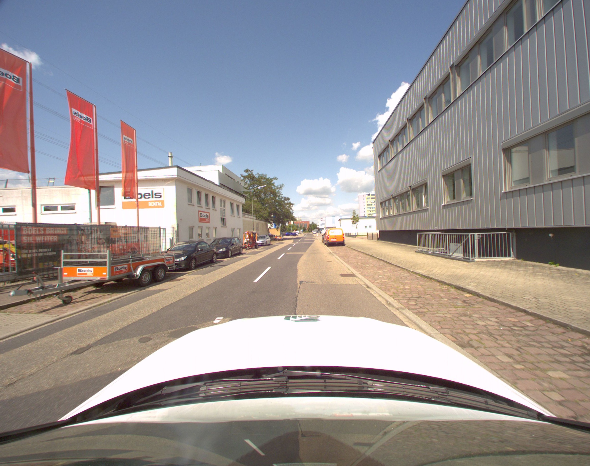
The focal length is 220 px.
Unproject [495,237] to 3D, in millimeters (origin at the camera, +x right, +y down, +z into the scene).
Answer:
(7346, 213, 8253)

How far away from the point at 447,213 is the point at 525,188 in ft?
14.3

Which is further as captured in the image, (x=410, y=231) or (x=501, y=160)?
(x=410, y=231)

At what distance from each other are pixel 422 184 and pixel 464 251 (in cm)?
518

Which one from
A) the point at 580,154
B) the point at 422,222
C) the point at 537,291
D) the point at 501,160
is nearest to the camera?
the point at 537,291

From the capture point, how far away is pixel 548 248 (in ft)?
22.7

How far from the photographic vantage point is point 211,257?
40.8 feet

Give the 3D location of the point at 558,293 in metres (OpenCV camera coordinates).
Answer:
(5.28, 1.24, 4.50)

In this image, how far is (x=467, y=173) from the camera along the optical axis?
1047cm

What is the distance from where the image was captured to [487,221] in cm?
891

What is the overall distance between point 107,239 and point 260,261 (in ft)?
24.1

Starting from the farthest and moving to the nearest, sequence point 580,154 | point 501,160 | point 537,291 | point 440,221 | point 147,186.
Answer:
1. point 147,186
2. point 440,221
3. point 501,160
4. point 580,154
5. point 537,291

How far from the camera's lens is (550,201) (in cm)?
653

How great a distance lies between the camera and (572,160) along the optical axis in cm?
597

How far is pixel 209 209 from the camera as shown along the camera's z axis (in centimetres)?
2077

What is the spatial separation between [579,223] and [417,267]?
4.18m

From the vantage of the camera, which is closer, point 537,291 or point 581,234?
point 537,291

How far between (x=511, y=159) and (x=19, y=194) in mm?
29187

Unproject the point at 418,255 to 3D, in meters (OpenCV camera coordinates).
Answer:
(6.02, 1.18, 11.09)

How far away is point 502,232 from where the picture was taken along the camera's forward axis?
8.24 meters

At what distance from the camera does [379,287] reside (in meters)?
6.30

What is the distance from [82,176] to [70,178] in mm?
424
